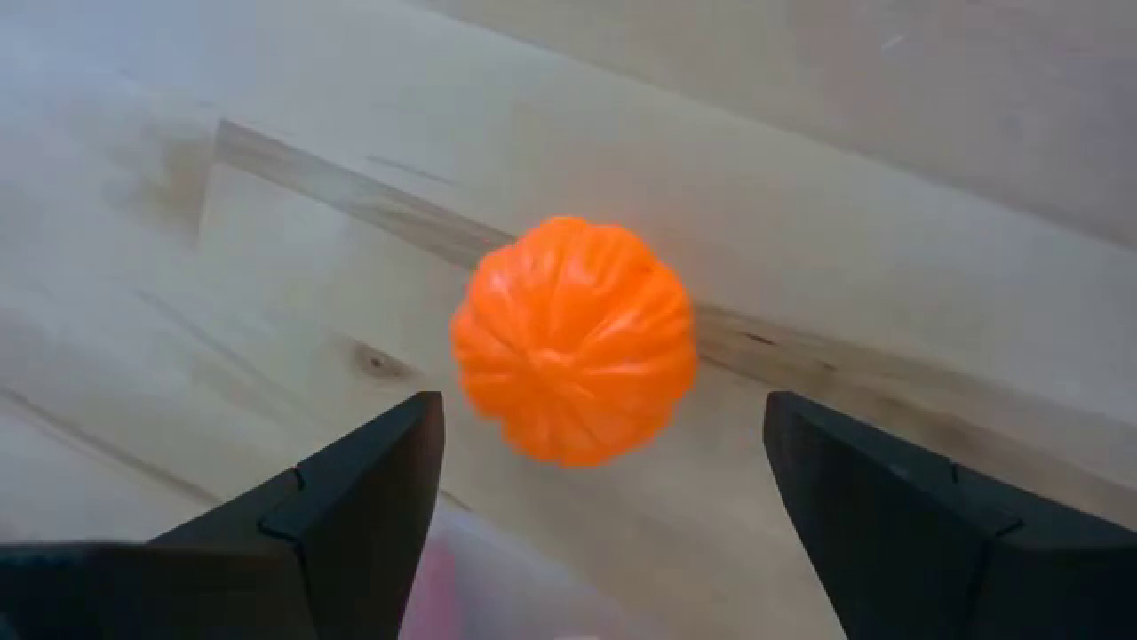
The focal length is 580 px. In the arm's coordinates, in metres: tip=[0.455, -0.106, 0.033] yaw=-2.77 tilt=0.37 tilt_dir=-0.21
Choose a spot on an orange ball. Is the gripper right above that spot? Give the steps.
Orange ball: pixel (572, 338)
Where the gripper would land: (624, 412)
Error right in the picture: about -0.009 m
Error up in the picture: about 0.014 m
Picture right, in the arm's axes = (cos(yaw), sin(yaw)) = (cos(-2.77), sin(-2.77)) = (-0.932, -0.363)
Picture up, in the arm's axes = (-sin(yaw), cos(yaw)) = (0.363, -0.932)
Move = error right * picture right + error up * picture up = -0.009 * (-0.932, -0.363) + 0.014 * (0.363, -0.932) = (0.013, -0.010) m
Target = tip + move = (0.455, -0.106) + (0.013, -0.010) = (0.468, -0.116) m
Distance to move = sqrt(0.013^2 + (-0.010)^2) = 0.016 m
Lined up (within 0.02 m)? 0.016 < 0.02, so yes
